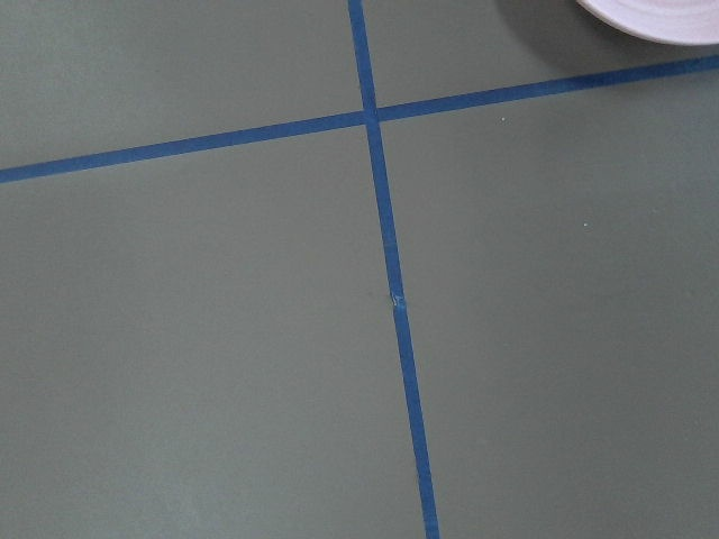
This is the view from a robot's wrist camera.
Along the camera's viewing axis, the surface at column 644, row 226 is 14.7 inches out.
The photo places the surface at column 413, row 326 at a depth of 15.1 inches.
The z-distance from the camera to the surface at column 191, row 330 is 15.4 inches.
